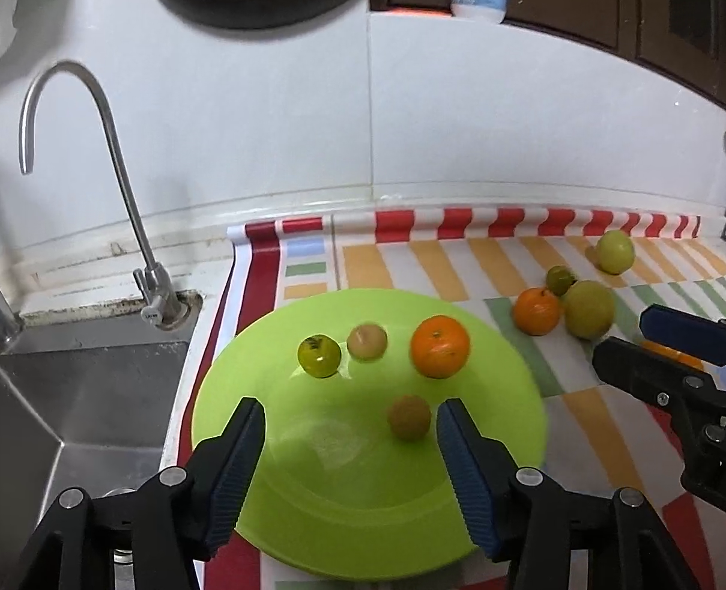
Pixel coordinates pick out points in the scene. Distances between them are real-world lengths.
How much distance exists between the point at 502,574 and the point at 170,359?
0.32 metres

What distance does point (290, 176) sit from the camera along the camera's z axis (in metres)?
0.37

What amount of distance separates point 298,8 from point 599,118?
14.29 inches

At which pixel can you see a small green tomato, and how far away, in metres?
[319,355], 0.241 metres

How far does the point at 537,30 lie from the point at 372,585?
1.813ft

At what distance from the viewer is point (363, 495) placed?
0.589 ft

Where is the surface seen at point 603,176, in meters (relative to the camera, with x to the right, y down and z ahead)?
(0.322, -0.162, 0.401)

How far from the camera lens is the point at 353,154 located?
0.36 meters

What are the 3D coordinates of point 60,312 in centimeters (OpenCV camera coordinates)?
(-36.7, 1.7, 33.9)

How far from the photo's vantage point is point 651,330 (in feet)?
0.46

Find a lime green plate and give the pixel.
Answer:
(331,509)

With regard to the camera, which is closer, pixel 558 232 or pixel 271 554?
pixel 271 554

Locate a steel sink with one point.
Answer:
(23,414)

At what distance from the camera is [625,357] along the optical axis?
111mm

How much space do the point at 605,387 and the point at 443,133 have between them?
0.29m

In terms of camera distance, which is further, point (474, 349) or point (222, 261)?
point (222, 261)

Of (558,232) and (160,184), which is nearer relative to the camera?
(160,184)

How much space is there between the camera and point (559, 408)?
22.5cm

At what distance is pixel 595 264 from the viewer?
373mm

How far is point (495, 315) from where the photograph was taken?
30.6 centimetres
